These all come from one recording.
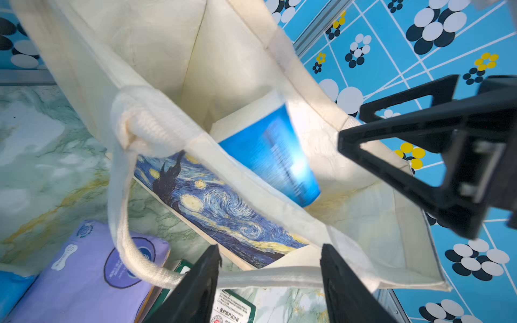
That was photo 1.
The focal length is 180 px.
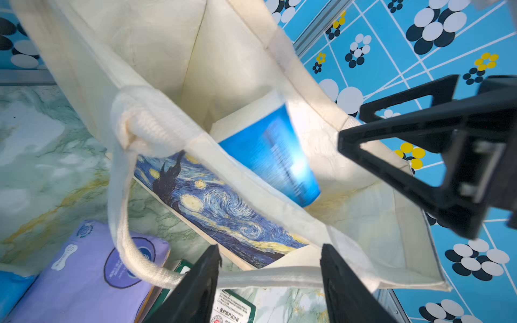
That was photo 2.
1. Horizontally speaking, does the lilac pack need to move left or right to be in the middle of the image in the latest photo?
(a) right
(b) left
(a)
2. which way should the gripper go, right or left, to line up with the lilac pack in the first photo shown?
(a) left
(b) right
(a)
